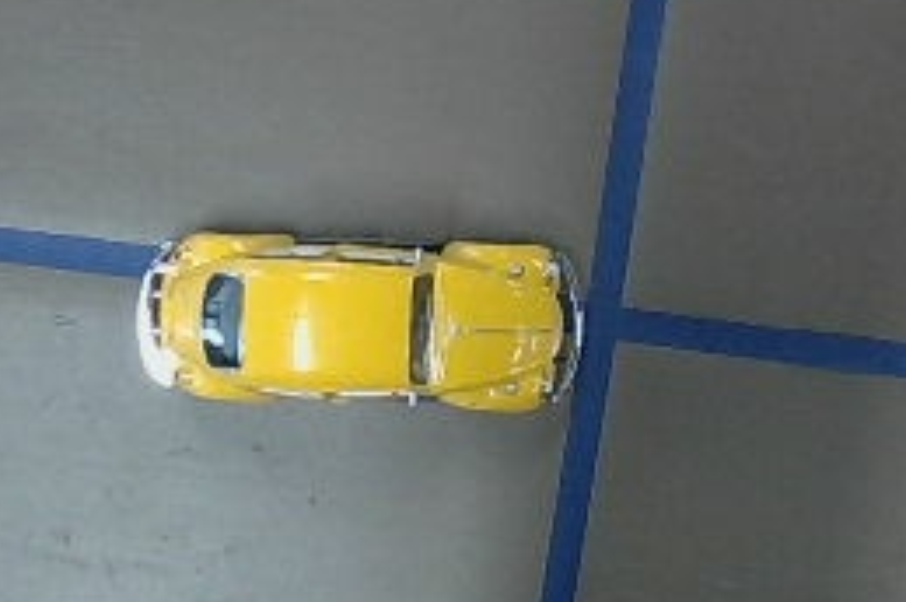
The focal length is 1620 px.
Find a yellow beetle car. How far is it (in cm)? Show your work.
Location: (250, 316)
Edge pixels: (137, 312), (578, 330)
Apparent span = √((578 − 137)² + (330 − 312)²) = 441 px
Physical span ≈ 12.7 cm
Depth = focal length × physical span / apparent span = 1620 × 12.7 / 441 = 46.7 cm
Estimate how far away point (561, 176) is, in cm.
46.9
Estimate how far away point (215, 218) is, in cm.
47.4
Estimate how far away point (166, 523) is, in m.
0.492
